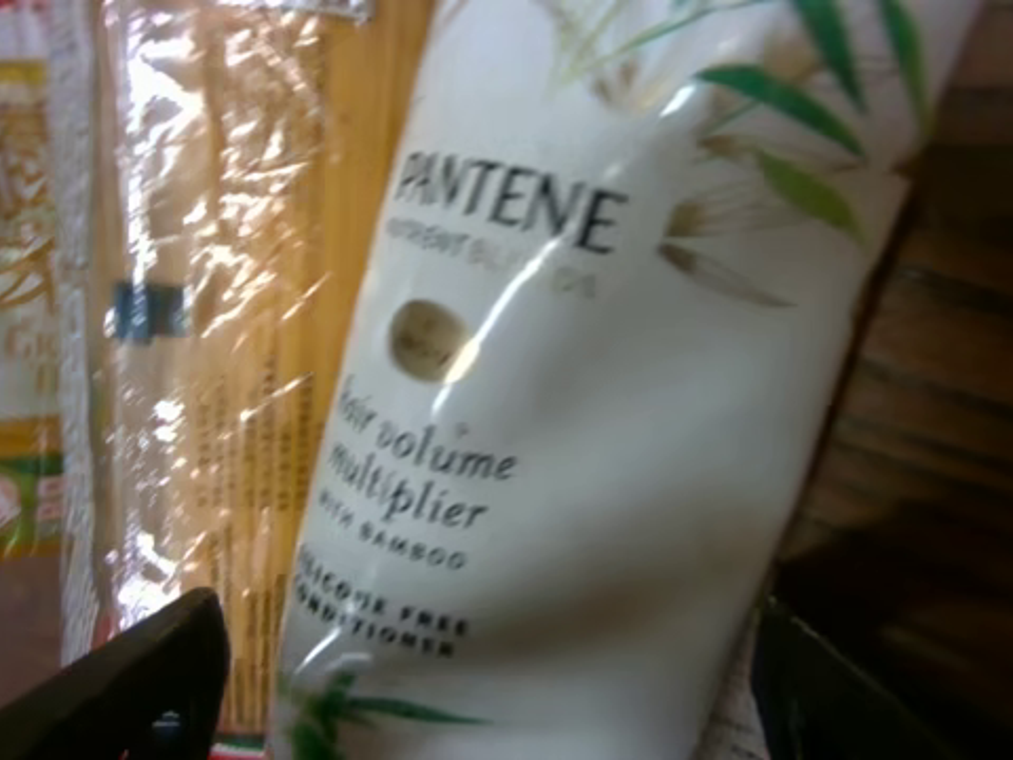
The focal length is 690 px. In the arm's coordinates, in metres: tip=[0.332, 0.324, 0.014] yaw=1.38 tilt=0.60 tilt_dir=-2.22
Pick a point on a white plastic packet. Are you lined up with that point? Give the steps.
White plastic packet: at (659, 146)
Going straight down, the gripper lands at: (486, 628)
Gap right in the image ≈ 0.025 m
Gap up in the image ≈ 0.061 m
Image right, in the arm's axes = (cos(yaw), sin(yaw)) = (cos(1.38), sin(1.38)) = (0.190, 0.982)
Image up, in the arm's axes = (-sin(yaw), cos(yaw)) = (-0.982, 0.190)
Move = gap right × image right + gap up × image up = 0.025 × (0.190, 0.982) + 0.061 × (-0.982, 0.190) = (-0.055, 0.036) m
Goal = tip + move = (0.332, 0.324) + (-0.055, 0.036) = (0.277, 0.360) m
Distance to move = √((-0.055)² + 0.036²) = 0.066 m
Lined up (within 0.02 m)? 0.066 ≥ 0.02, so no
